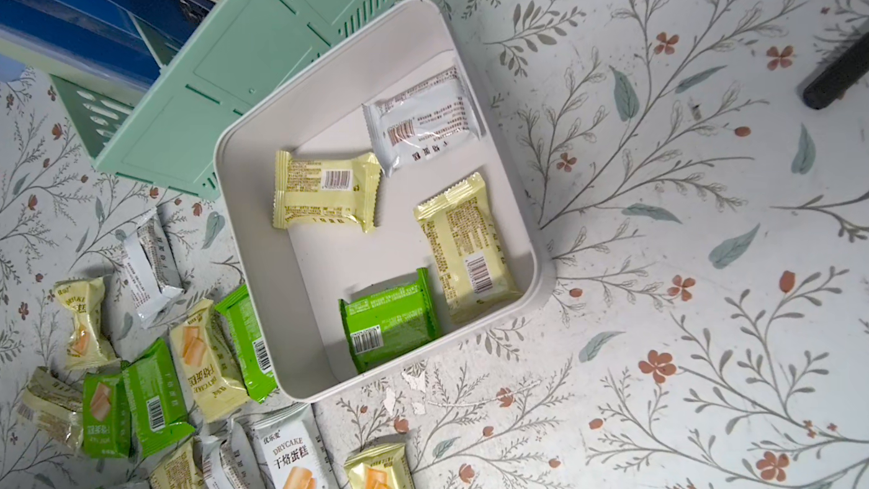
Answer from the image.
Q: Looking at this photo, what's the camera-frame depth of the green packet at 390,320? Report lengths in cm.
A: 29.0 centimetres
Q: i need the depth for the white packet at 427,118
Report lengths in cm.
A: 28.6 centimetres
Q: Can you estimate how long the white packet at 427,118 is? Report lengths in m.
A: 0.079 metres
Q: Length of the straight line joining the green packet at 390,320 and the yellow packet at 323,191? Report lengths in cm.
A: 10.4 centimetres
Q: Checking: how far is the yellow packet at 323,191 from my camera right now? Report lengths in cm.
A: 30.8 centimetres
